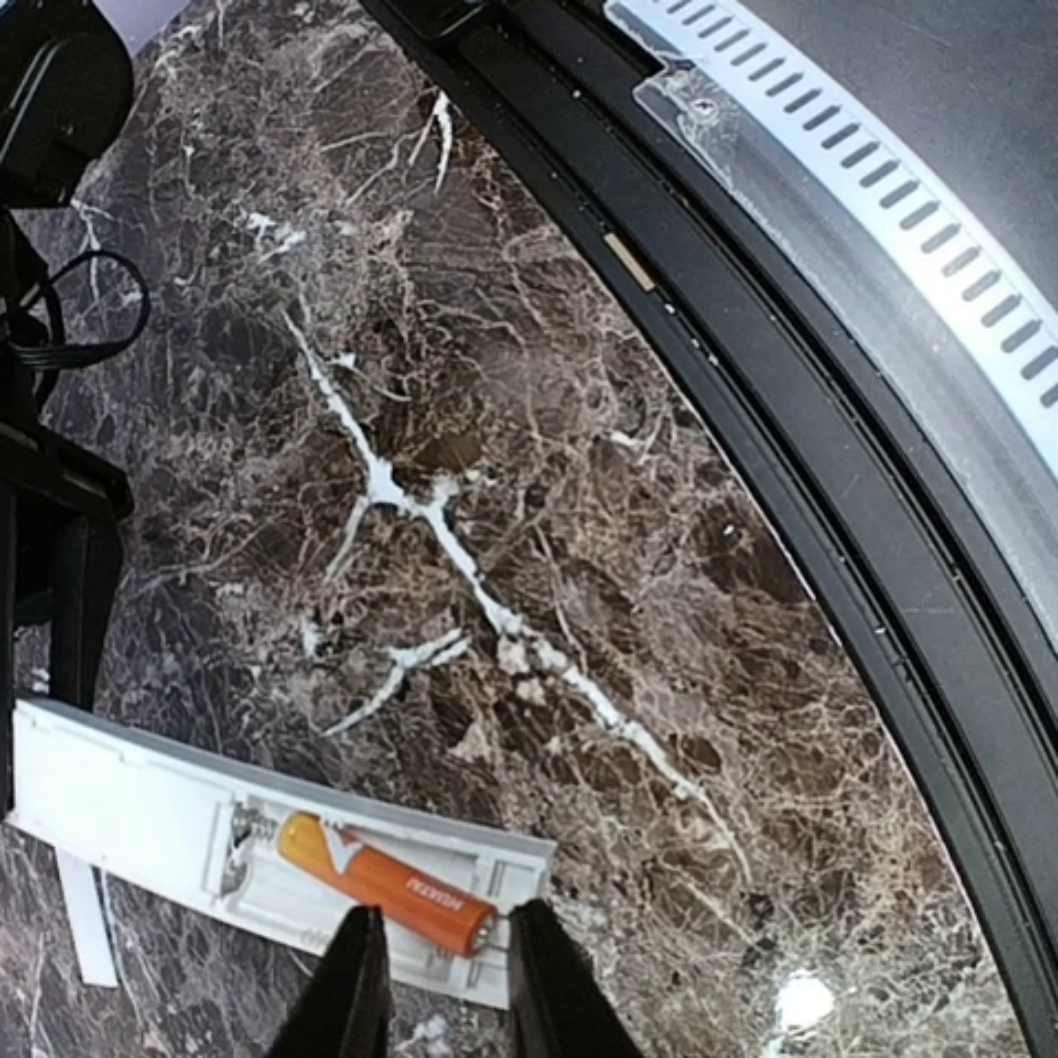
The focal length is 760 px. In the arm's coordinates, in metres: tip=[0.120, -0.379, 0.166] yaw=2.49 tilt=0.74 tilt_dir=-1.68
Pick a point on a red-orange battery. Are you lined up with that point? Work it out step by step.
Red-orange battery: pixel (433, 909)
Going straight down, the gripper lands at: (521, 882)
Offset right in the picture ≈ -0.011 m
Offset up in the picture ≈ -0.003 m
Picture right, in the arm's axes = (cos(yaw), sin(yaw)) = (cos(2.49), sin(2.49)) = (-0.795, 0.606)
Picture up, in the arm's axes = (-sin(yaw), cos(yaw)) = (-0.606, -0.795)
Move = offset right × picture right + offset up × picture up = -0.011 × (-0.795, 0.606) + (-0.003) × (-0.606, -0.795) = (0.011, -0.004) m
Goal = tip + move = (0.120, -0.379) + (0.011, -0.004) = (0.131, -0.383) m
Distance to move = √(0.011² + (-0.004)²) = 0.012 m
Lined up (within 0.02 m)? 0.012 < 0.02, so yes
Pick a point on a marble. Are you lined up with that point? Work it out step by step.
Marble: pixel (452, 567)
Going straight down, the gripper lands at: (521, 882)
Offset right in the picture ≈ -0.069 m
Offset up in the picture ≈ 0.076 m
Picture right, in the arm's axes = (cos(yaw), sin(yaw)) = (cos(2.49), sin(2.49)) = (-0.795, 0.606)
Picture up, in the arm's axes = (-sin(yaw), cos(yaw)) = (-0.606, -0.795)
Move = offset right × picture right + offset up × picture up = -0.069 × (-0.795, 0.606) + 0.076 × (-0.606, -0.795) = (0.009, -0.102) m
Goal = tip + move = (0.120, -0.379) + (0.009, -0.102) = (0.129, -0.481) m
Distance to move = √(0.009² + (-0.102)²) = 0.102 m
Lined up (within 0.02 m)? 0.102 ≥ 0.02, so no
